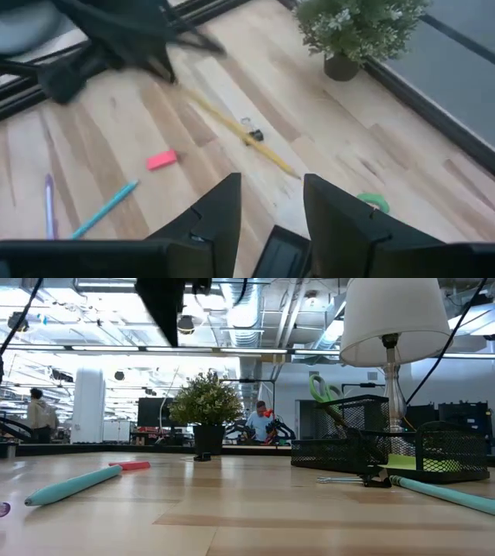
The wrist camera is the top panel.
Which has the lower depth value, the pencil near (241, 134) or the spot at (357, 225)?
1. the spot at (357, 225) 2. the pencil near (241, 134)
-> 1
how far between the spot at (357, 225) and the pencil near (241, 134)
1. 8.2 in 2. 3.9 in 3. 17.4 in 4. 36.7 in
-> 3
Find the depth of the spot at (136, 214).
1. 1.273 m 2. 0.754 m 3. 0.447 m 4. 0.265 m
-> 3
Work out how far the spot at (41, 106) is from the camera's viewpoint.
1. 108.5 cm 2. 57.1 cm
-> 2
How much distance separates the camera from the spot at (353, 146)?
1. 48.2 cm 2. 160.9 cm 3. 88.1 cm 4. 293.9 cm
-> 1
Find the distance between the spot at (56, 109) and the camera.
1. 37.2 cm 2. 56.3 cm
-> 2
